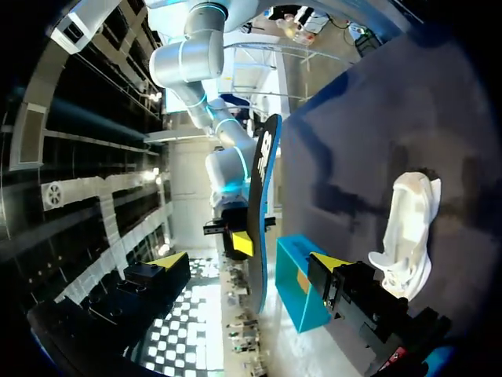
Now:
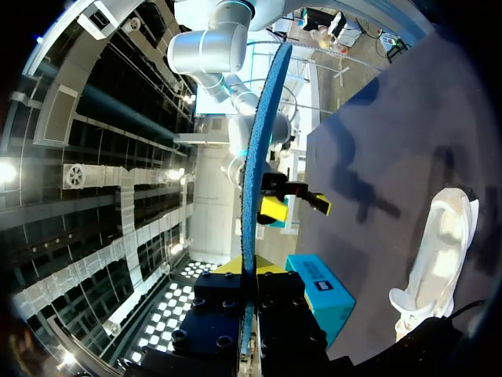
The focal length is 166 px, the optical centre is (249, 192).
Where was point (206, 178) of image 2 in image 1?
[181, 174]
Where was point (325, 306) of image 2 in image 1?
hidden
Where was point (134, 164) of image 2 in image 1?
[109, 171]
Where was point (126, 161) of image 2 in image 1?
[101, 169]
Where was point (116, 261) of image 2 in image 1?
[108, 274]
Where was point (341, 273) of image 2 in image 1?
[328, 247]
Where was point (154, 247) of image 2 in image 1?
[142, 251]
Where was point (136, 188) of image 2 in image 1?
[115, 196]
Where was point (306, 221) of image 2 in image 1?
[288, 204]
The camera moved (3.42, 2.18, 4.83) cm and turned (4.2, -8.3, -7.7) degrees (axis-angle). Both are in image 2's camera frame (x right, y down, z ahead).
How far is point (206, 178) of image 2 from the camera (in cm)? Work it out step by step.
Match in image 1: (181, 174)
Lens distortion: small
Without the rotation = (181, 174) rotated by (-4.2, 8.3, 7.7) degrees = (210, 180)
Shift in x = 210 − 206 = 4 px, too small to triangulate
Estimated depth ≈ 779.6 cm
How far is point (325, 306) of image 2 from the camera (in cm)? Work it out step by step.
Match in image 1: hidden, so can't triangulate
Estimated depth ≈ 33.1 cm
